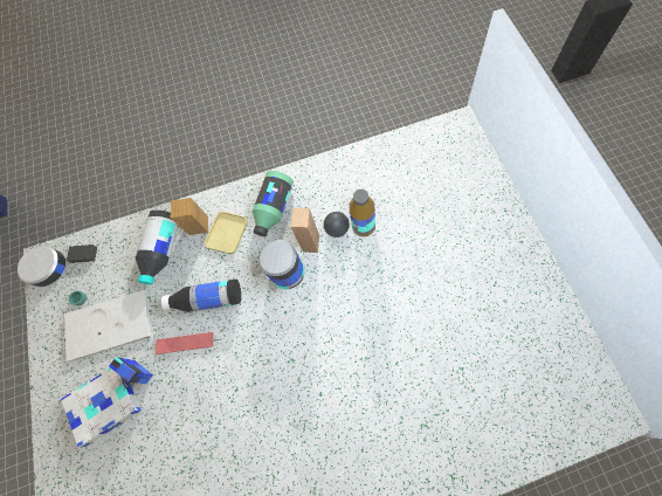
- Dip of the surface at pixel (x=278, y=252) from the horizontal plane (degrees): 0
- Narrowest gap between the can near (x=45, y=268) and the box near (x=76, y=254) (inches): 0.4
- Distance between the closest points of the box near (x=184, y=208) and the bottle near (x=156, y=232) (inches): 0.4
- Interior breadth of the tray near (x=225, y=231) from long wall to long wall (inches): 2.6
